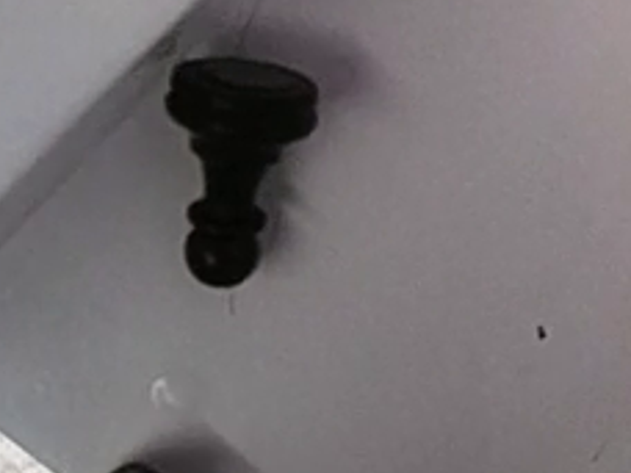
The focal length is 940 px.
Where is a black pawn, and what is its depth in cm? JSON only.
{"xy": [242, 112], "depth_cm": 9.1}
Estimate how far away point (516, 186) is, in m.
0.103
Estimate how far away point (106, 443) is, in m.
0.114
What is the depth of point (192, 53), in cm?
10.2
